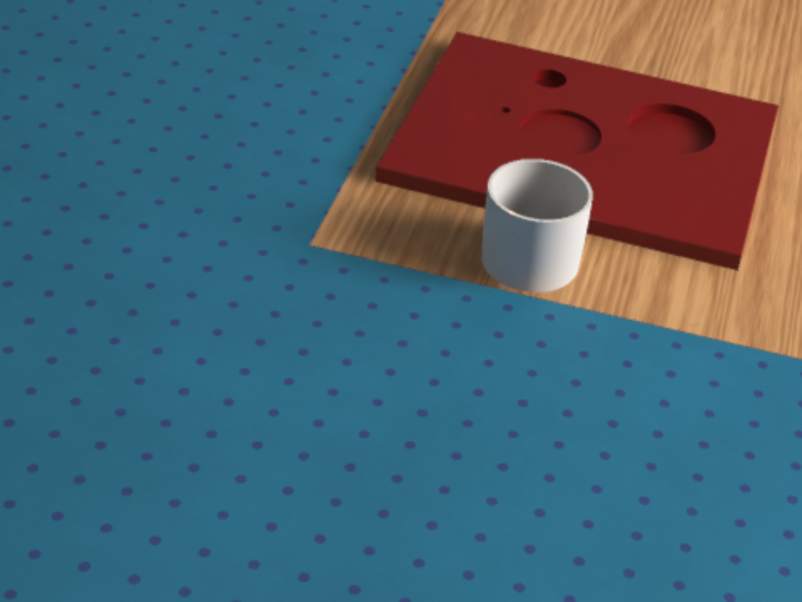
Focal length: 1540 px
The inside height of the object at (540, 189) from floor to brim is 0.039 meters.
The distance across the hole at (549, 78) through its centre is 0.019 meters.
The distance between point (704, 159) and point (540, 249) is 0.142 meters.
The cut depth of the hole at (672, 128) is 0.006 meters.
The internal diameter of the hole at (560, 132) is 0.044 meters.
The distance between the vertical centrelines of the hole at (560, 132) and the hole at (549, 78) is 0.052 meters.
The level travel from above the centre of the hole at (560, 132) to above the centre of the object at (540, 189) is 0.100 meters.
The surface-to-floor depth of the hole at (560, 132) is 0.003 meters.
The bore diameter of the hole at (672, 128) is 0.047 meters.
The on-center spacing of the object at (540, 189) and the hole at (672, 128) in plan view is 0.135 meters.
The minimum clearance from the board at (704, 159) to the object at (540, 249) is 0.008 meters.
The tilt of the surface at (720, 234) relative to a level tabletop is 0 degrees.
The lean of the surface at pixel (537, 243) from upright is 1 degree.
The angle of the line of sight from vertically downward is 49 degrees.
